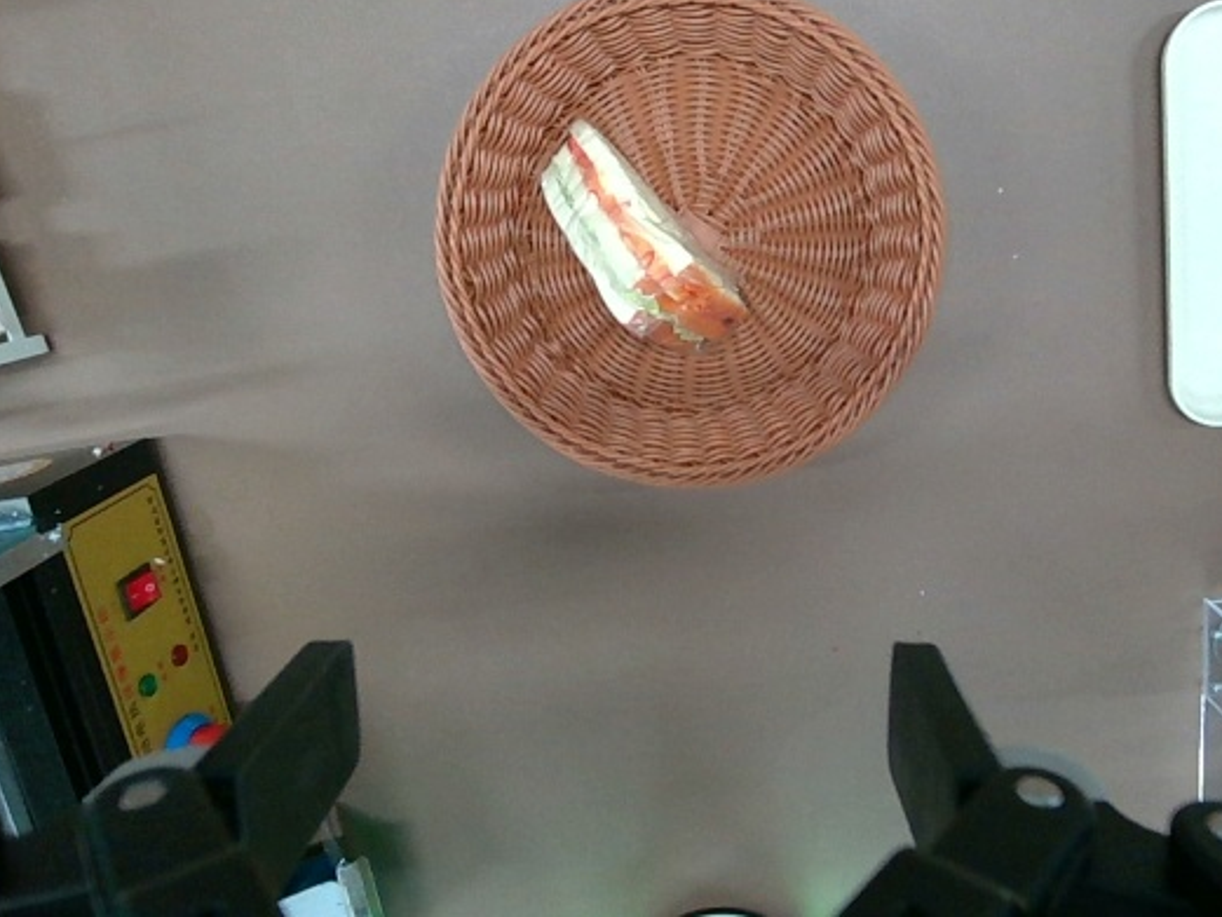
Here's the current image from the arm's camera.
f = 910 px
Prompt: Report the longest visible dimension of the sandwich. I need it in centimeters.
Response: 14.1 centimetres

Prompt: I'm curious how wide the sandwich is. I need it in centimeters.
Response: 5.9 centimetres

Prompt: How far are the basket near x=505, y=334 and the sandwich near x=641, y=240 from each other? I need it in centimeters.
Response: 11.2 centimetres

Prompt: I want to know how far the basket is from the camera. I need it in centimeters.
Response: 55.5 centimetres

